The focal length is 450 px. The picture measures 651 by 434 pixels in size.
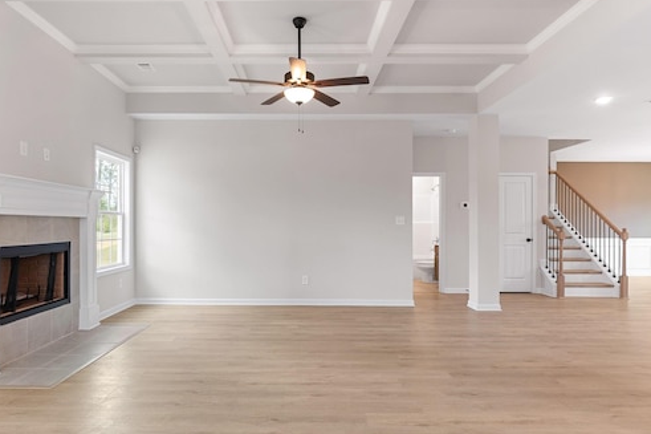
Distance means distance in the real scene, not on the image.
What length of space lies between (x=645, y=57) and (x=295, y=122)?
4134 millimetres

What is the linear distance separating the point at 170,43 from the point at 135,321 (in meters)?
3.25

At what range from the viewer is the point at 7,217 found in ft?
12.0

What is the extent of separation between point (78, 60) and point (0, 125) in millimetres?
1568

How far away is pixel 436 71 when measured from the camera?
5.43 metres

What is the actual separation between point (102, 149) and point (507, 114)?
5375 mm

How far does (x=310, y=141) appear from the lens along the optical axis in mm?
6691

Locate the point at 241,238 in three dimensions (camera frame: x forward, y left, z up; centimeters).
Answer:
(664, 125, -32)

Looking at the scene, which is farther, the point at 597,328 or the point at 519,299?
the point at 519,299

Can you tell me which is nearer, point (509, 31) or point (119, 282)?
point (509, 31)

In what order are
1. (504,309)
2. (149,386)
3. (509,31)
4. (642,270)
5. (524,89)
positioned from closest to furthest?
(149,386)
(509,31)
(524,89)
(504,309)
(642,270)

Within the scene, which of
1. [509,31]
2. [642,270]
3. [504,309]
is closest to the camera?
[509,31]

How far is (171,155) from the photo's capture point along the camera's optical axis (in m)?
6.59

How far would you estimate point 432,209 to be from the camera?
1195 centimetres

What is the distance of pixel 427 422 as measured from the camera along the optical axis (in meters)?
2.74

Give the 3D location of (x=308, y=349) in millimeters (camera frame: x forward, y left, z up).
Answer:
(4318, 170, -1275)

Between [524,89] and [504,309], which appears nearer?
[524,89]

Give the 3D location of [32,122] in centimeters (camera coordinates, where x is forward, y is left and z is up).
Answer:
(401, 269, 86)

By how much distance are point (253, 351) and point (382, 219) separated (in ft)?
10.3

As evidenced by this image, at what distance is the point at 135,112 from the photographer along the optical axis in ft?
20.2

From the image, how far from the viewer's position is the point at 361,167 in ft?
22.0

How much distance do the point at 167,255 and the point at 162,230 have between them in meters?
0.38

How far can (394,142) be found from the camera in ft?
22.0
